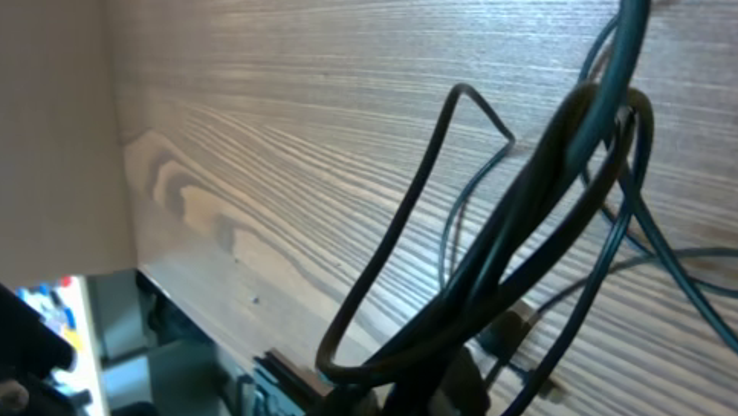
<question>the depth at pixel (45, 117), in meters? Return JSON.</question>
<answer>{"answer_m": 0.685}</answer>
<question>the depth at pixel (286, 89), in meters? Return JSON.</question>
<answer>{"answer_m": 0.401}</answer>
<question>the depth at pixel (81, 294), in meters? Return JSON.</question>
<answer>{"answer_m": 1.857}</answer>
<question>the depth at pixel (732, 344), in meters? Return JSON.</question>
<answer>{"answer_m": 0.192}</answer>
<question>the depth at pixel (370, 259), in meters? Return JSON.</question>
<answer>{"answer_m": 0.363}</answer>
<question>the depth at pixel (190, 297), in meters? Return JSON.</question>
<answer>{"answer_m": 0.664}</answer>
